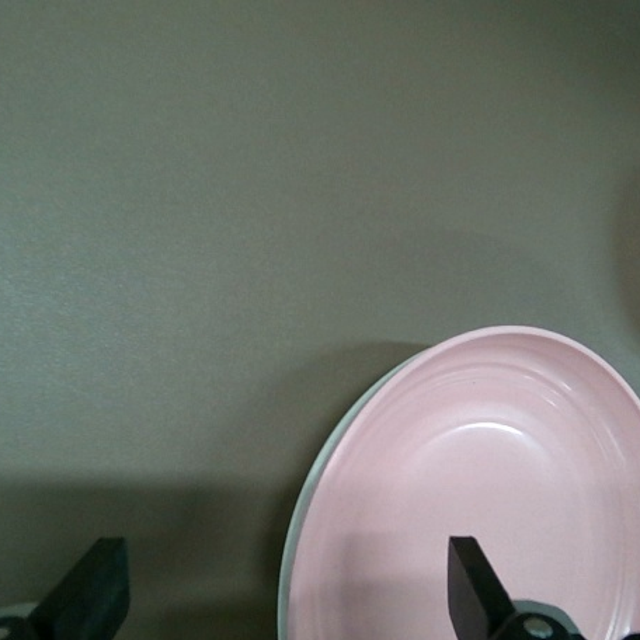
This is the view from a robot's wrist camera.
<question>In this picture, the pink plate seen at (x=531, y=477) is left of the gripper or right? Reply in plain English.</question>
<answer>I'd say right.</answer>
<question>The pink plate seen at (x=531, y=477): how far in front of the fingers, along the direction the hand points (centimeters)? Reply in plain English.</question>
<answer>About 8.3 centimeters.</answer>
